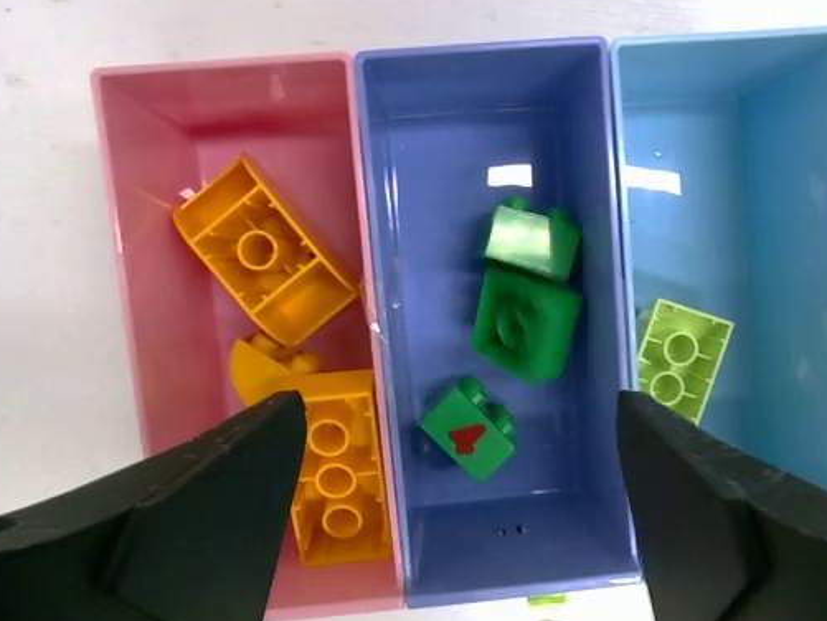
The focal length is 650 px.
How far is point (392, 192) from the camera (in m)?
0.253
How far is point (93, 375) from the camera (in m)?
0.258
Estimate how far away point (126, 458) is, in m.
0.261
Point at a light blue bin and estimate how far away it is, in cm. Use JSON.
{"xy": [732, 119], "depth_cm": 25.8}
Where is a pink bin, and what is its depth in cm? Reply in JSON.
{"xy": [177, 123], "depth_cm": 22.9}
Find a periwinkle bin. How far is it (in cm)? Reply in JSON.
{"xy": [471, 126], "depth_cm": 25.3}
